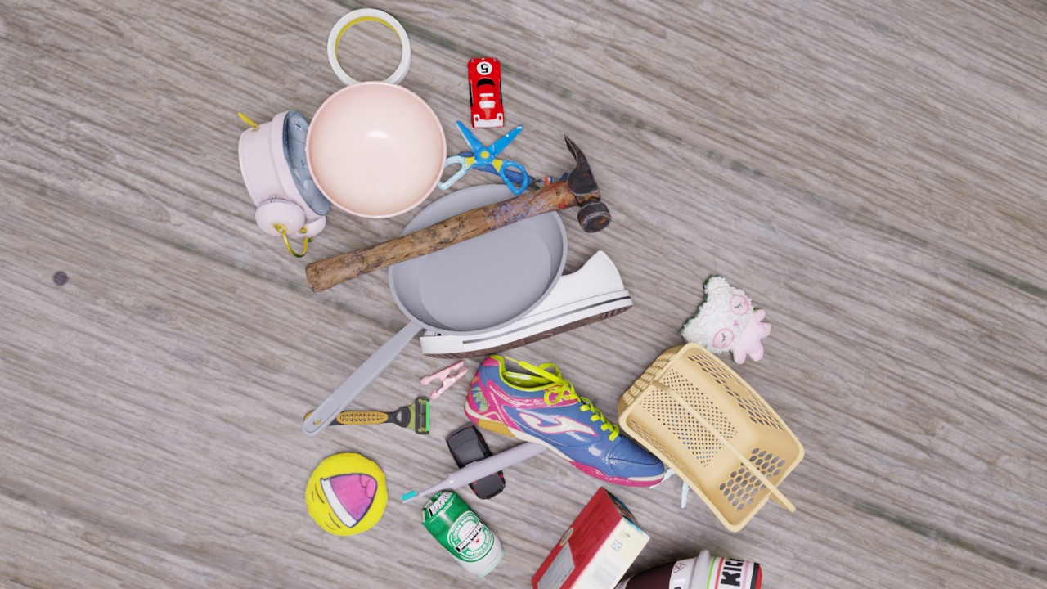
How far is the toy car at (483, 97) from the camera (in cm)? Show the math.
Edges: (484, 57), (488, 127)
Actual size ≈ 8.2 cm
Size in the image = √((488 − 484)² + (127 − 57)²) = 70 px
Focal length ≈ 750 px
Depth = focal length × actual size / size in the image = 750 × 8.2 / 70 = 87.9 cm
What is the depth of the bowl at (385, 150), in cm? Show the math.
Edges: (306, 150), (446, 150)
Actual size ≈ 15.6 cm
Size in the image = 446 − 306 = 140 px
Depth = focal length × actual size / size in the image = 750 × 15.6 / 140 = 83.6 cm
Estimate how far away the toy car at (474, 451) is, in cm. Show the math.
Edges: (457, 428), (494, 496)
Actual size ≈ 9.1 cm
Size in the image = √((494 − 457)² + (496 − 428)²) = 77 px
Depth = focal length × actual size / size in the image = 750 × 9.1 / 77 = 88.6 cm
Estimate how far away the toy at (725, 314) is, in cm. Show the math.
Edges: (688, 318), (762, 357)
Actual size ≈ 10.0 cm
Size in the image = √((762 − 688)² + (357 − 318)²) = 84 px
Depth = focal length × actual size / size in the image = 750 × 10.0 / 84 = 89.3 cm
